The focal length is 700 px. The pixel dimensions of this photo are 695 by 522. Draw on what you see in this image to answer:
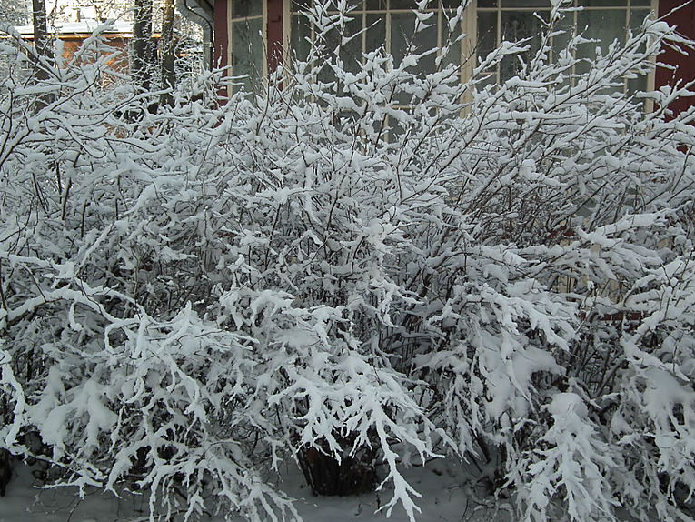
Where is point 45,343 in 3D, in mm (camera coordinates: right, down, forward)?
(-1245, 339, 2929)

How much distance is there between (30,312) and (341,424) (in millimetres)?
1317

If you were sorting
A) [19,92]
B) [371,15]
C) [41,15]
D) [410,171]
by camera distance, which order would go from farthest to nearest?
[41,15] > [371,15] > [410,171] > [19,92]

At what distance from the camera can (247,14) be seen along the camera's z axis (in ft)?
23.2

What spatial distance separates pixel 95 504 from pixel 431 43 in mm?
5169

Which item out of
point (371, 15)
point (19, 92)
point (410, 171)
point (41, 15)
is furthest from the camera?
point (41, 15)

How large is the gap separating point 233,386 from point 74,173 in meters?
1.14

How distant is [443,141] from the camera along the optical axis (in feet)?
11.1

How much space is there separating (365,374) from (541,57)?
1.91m

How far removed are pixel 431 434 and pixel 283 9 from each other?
4803mm

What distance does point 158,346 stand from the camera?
103 inches

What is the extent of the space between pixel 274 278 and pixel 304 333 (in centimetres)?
36

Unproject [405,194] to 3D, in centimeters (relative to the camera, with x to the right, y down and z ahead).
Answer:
(25, -29, 306)

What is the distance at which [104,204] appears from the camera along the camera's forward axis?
3.25 m

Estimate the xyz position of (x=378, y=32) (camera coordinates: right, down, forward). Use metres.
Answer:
(0.30, -2.24, 6.85)

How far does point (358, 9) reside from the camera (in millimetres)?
6885

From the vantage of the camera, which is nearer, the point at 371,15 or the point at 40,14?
the point at 371,15

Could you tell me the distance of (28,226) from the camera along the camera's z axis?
3005mm

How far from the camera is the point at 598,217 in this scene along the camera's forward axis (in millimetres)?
3535

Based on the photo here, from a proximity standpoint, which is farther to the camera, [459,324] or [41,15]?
[41,15]

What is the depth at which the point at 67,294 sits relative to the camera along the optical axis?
2661 millimetres

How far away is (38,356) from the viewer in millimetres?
3107
